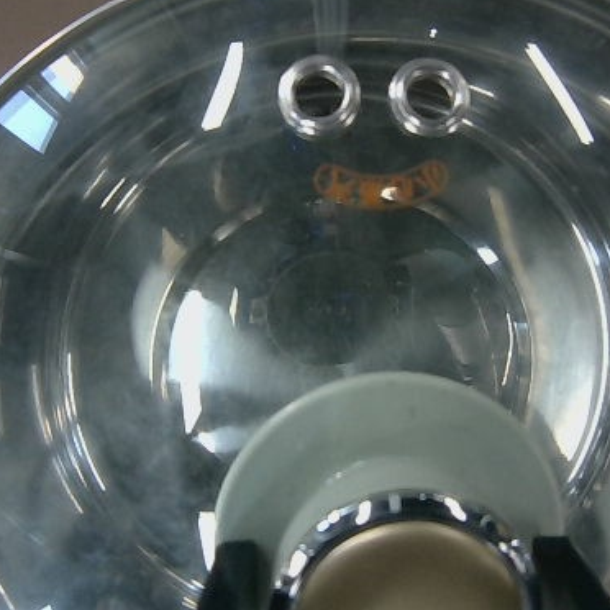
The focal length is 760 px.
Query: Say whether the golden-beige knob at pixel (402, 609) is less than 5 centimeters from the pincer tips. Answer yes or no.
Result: yes
